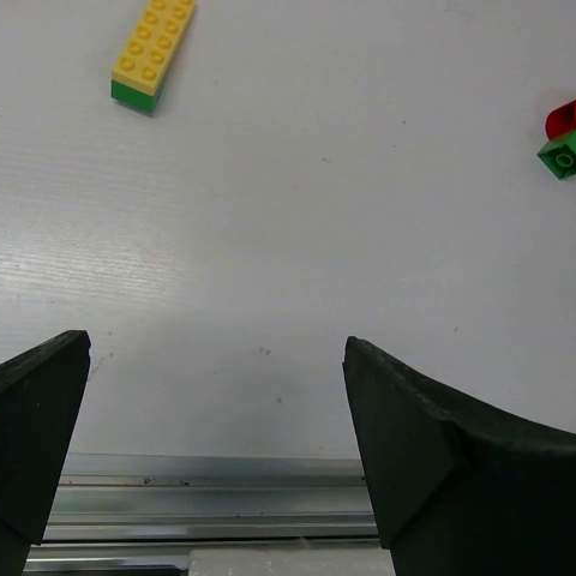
Query: Would a hand coming straight in from the right edge of the frame pass the green lego at 570,155's horizontal position before reaching the long yellow lego at 145,57's?
Result: Yes
Query: Plotting raw top-origin pixel (x, y) centers on a standard y-up chart, which point sits nearer the chart's top, the green lego at 570,155 or the long yellow lego at 145,57?
Result: The green lego
Query: Would the right arm have the shorter reach to the long yellow lego at 145,57, if arms stood at the photo's left and right edges?
Result: No
Query: If you read the image row by row starting at the bottom edge, which of the long yellow lego at 145,57 or the green lego at 570,155 comes up first?
Result: The green lego
